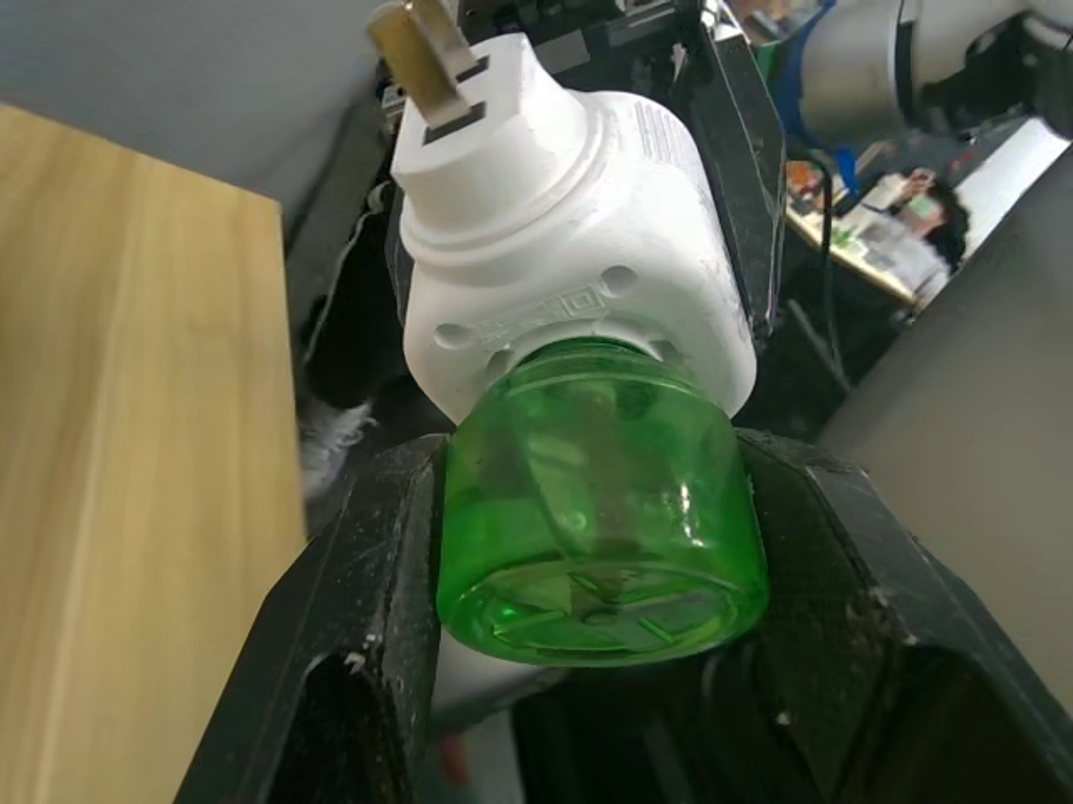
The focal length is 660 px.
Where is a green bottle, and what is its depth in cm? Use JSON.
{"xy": [596, 510], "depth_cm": 7.3}
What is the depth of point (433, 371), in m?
0.107
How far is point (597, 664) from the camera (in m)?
0.105
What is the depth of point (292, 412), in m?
0.395
